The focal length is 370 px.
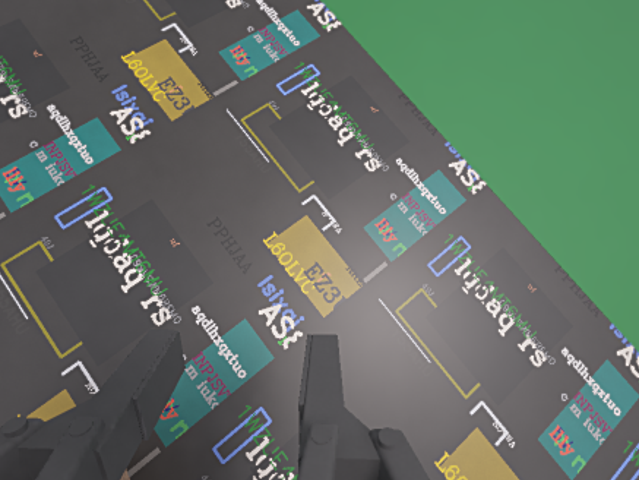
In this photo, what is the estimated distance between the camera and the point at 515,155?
101.1 centimetres

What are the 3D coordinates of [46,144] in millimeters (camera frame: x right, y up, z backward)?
(-199, 70, -279)

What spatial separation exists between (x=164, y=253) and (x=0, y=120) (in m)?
0.158

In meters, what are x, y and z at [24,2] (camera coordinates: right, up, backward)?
(-0.238, 0.192, -0.306)

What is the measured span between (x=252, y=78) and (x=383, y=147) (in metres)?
0.122

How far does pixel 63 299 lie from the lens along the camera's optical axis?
0.835ft

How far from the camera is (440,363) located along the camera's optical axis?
26.3 cm

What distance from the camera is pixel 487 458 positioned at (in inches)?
9.85

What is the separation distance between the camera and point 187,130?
290 mm

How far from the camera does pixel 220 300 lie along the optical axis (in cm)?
26.2

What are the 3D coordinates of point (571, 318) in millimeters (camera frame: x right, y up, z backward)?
(192, -59, -278)

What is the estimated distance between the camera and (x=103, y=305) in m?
0.255

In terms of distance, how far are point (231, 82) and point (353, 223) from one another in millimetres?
152

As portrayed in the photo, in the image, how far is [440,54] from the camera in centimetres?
107.3

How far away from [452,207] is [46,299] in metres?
0.295

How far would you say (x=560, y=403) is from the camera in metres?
0.262

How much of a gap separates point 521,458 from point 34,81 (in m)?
0.446

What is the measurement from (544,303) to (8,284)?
0.377 metres
